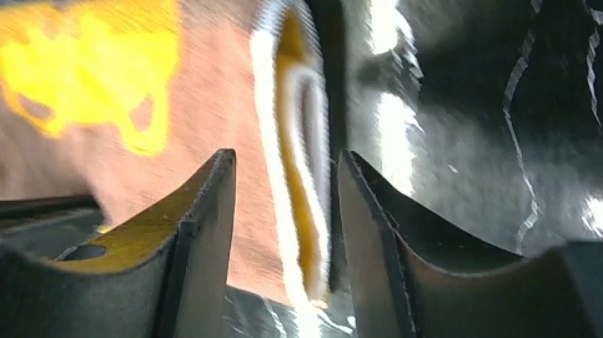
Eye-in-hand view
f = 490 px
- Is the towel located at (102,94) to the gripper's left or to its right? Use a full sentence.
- From the hand's current position, the towel located at (102,94) is to the left.
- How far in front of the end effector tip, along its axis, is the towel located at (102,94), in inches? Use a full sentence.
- Moving straight along its axis, the tool tip reaches the level of the towel located at (102,94) after 3 inches.
